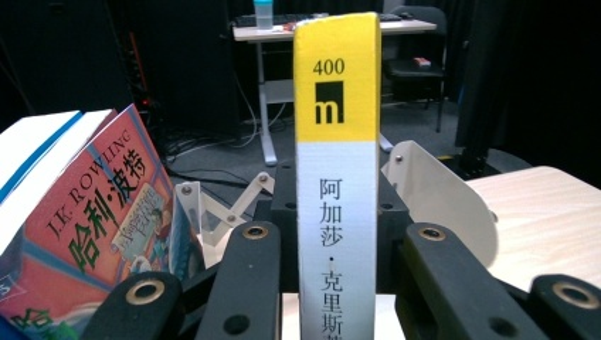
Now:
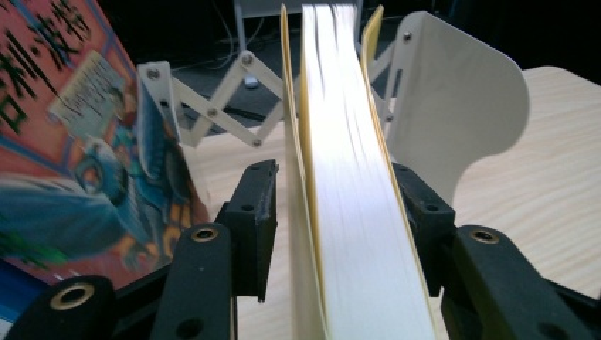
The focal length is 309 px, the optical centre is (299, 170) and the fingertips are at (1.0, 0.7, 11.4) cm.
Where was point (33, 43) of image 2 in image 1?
[109, 191]
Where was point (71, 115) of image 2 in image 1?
[125, 241]
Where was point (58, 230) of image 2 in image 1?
out of view
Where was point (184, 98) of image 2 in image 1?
[210, 207]
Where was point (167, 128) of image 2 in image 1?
[193, 231]
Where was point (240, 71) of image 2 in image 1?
[256, 187]
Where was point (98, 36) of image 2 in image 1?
[150, 170]
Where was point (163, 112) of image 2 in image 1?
[191, 219]
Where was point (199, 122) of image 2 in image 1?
[219, 226]
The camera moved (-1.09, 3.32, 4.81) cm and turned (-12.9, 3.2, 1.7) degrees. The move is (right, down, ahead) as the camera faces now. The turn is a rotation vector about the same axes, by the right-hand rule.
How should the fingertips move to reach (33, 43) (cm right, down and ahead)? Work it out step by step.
In image 1: (109, 191)
Lens distortion: small
Without the rotation = (109, 191) rotated by (12.9, -3.2, -1.7) degrees = (82, 127)
Shift in y = 127 − 43 = 84 px
Pixels from centre = 127 − 170 = -43 px
Depth = (focal length × move down − pixels from centre × move ahead) / shift = (309 × 3.32 − (-43) × 4.81) / 84 = (1025.88 − (-206.83)) / 84 = 1232.71 / 84 = 14.7 cm
Right of the camera ≈ -12.8 cm
Down from the camera ≈ -6.1 cm
From the fingertips = (right, down, depth) − fingertips = (-12.8, -6.1, 14.7) − (1.0, 0.7, 11.4) = (-13.8, -6.8, 3.3) cm
Is that point where the fingertips would close? no
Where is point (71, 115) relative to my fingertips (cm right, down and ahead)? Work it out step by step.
In image 1: (125, 241)
Lens distortion: small
Without the rotation = (125, 241) rotated by (12.9, -3.2, -1.7) degrees = (108, 177)
Shift in y = 177 − 115 = 62 px
Pixels from centre = 177 − 170 = 7 px
Depth = (focal length × move down − pixels from centre × move ahead) / shift = (309 × 3.32 − 7 × 4.81) / 62 = (1025.88 − 33.67) / 62 = 992.21 / 62 = 16.0 cm
Right of the camera = (x − centre x) × depth / focal length = (71 − 299) × 16.0 / 309 = -11.8 cm
Down from the camera = (y − centre y) × depth / focal length = (115 − 170) × 16.0 / 309 = -2.8 cm
From the fingertips = (right, down, depth) − fingertips = (-11.8, -2.8, 16.0) − (1.0, 0.7, 11.4) = (-12.8, -3.5, 4.6) cm
Is that point where the fingertips would close? no
